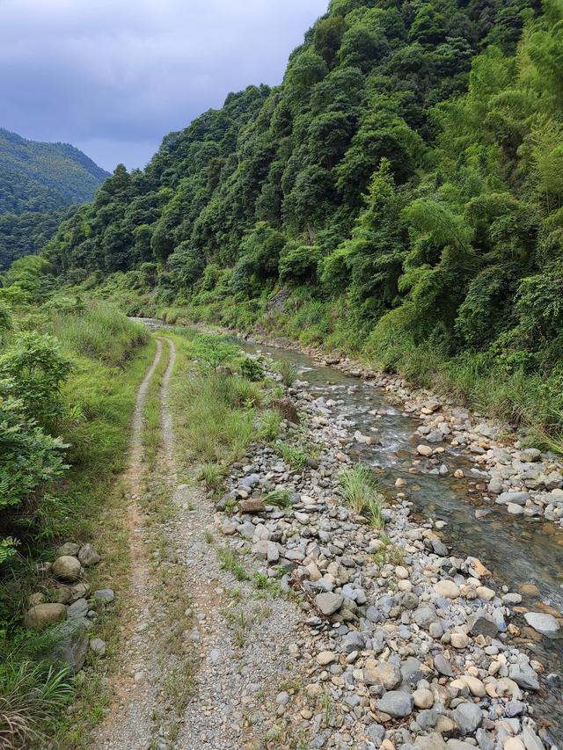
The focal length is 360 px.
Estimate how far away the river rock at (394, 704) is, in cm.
326.6
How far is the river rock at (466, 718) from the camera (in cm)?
324.4
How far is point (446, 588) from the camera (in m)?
4.828
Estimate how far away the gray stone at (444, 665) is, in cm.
373.0
